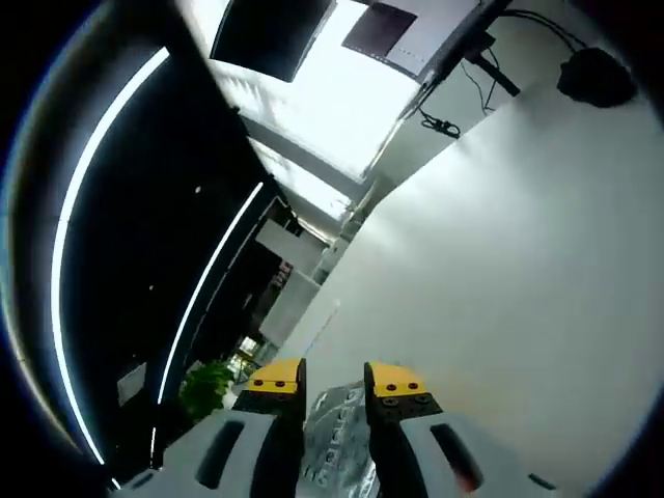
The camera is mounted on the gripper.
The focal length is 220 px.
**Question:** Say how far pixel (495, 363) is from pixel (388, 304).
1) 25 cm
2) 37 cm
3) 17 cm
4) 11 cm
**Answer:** 3

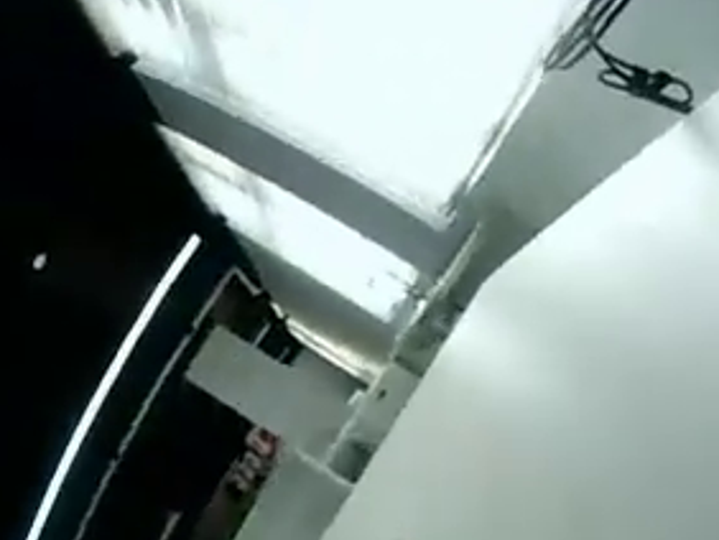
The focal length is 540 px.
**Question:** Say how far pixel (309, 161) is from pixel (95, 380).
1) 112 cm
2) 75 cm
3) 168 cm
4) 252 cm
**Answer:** 4

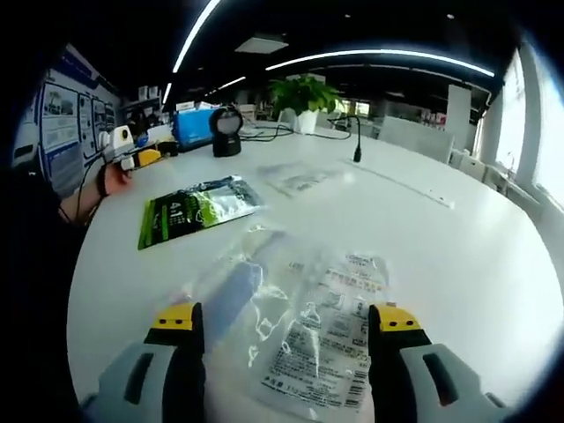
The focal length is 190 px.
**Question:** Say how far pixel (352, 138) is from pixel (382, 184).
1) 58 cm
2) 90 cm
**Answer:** 1

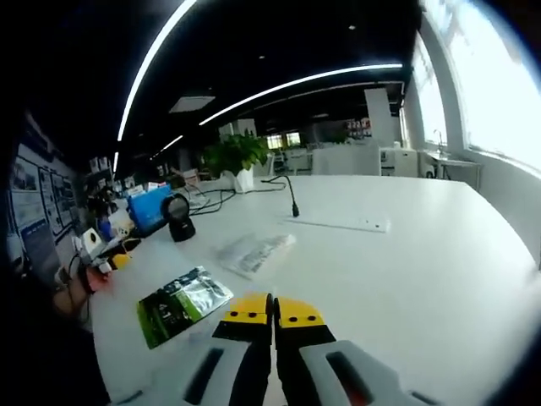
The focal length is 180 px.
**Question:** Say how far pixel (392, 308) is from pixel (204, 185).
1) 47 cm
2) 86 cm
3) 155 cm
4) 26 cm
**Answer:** 3

